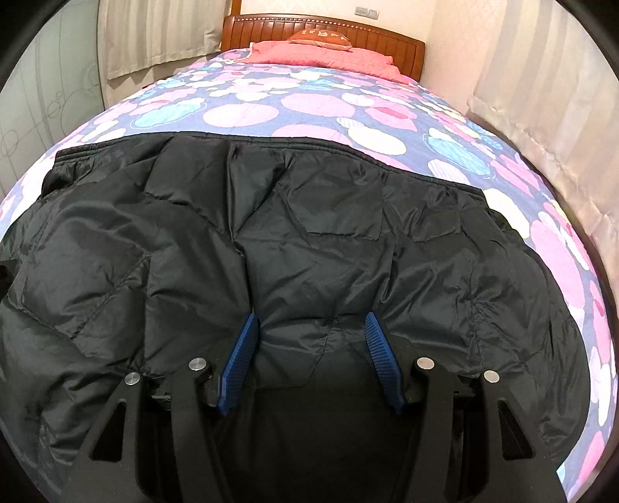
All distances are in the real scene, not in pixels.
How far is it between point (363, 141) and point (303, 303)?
0.30m

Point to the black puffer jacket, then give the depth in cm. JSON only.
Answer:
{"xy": [310, 240], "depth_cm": 14.1}

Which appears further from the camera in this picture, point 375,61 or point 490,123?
point 375,61

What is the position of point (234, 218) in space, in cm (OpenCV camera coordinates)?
(-5.1, -2.8, 15.0)

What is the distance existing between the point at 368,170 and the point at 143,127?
15.94 inches

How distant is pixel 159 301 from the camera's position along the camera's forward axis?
109 millimetres

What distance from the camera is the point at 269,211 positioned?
15.5 cm

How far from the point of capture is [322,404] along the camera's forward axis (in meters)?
0.10

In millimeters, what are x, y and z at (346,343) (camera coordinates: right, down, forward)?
(18, 42, 117)

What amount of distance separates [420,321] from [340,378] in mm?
55

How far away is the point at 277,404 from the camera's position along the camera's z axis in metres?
0.10

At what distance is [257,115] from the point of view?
349mm

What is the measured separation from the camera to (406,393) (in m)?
0.06

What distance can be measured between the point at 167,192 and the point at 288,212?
0.09 m

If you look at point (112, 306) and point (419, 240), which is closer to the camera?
point (112, 306)

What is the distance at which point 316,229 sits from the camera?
14.6 centimetres

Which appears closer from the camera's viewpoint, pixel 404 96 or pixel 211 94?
pixel 211 94

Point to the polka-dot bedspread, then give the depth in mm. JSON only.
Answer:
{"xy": [317, 105], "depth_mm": 415}

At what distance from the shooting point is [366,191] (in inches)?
6.71
